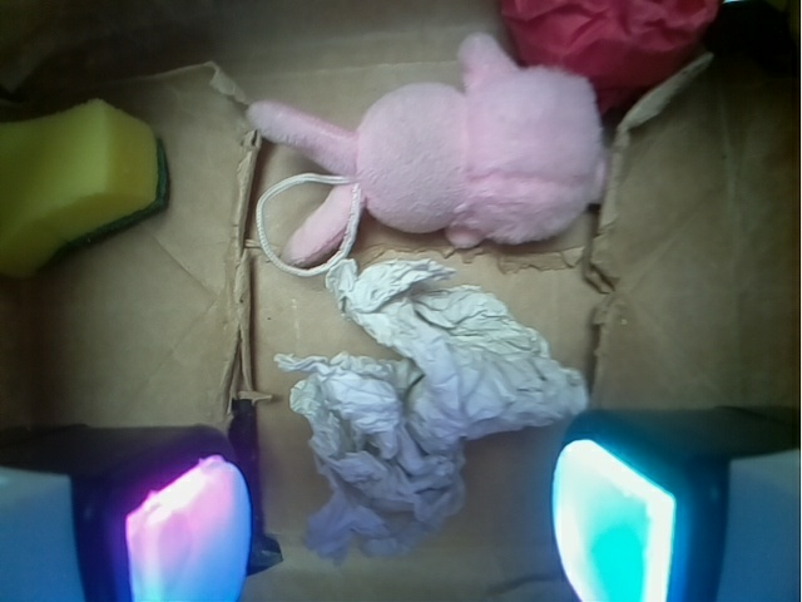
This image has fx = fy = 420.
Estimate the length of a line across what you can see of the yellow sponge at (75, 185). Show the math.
Physical span ≈ 3.8 cm
Opposite edges: (56, 112), (89, 239)
Span in the image = √((89 − 56)² + (239 − 112)²) = 131 px
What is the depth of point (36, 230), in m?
0.11
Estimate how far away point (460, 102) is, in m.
0.09
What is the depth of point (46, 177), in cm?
10.6
